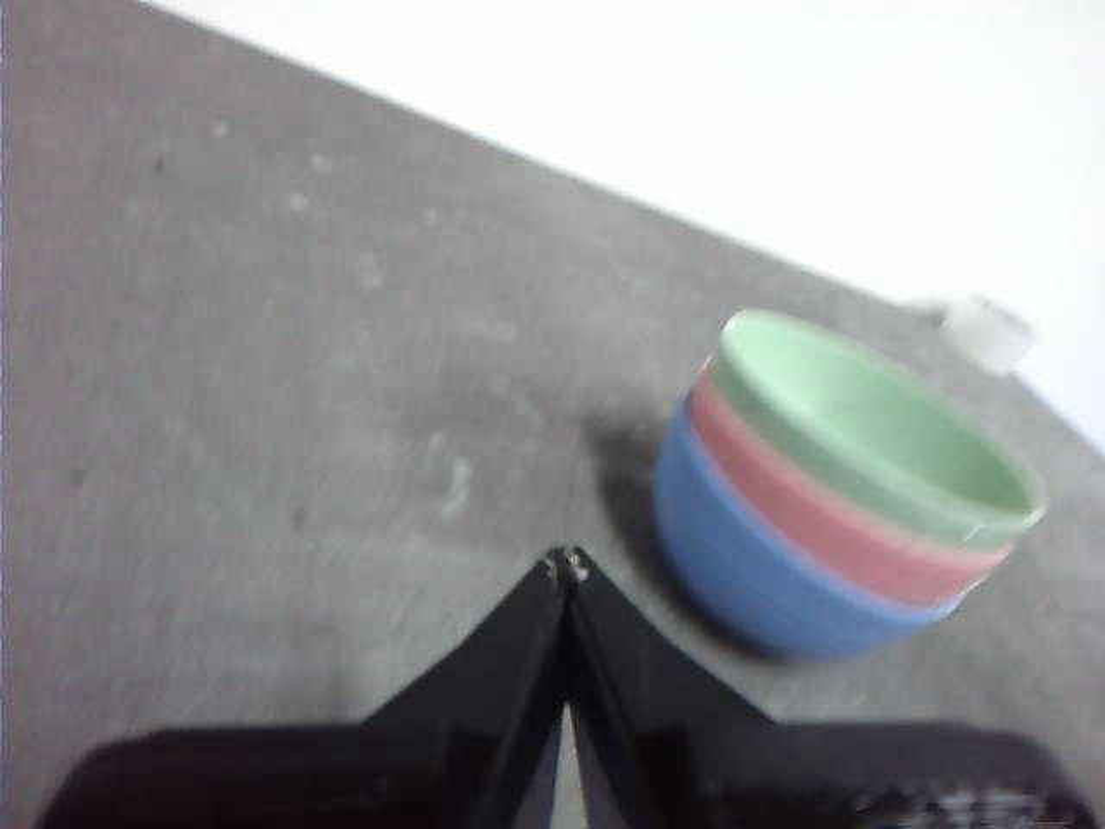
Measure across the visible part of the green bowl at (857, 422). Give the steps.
Real span ≈ 13.8 cm
Edges: (721, 335), (1025, 529)
Span in the image = √((1025 - 721)² + (529 - 335)²) = 361 px
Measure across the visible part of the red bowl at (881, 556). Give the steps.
Real span ≈ 12.2 cm
Edges: (696, 430), (971, 586)
Span in the image = √((971 - 696)² + (586 - 430)²) = 316 px
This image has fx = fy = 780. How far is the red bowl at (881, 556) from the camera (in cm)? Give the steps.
Depth = focal length · real span / span in the image = 780 · 12.2 / 316 = 30.1 cm
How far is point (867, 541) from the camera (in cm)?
29.0
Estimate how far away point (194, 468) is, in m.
0.29
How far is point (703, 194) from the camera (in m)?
0.91
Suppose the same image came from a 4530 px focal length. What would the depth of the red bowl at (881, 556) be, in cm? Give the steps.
Depth = focal length · real span / span in the image = 4530 · 12.2 / 316 = 174.9 cm
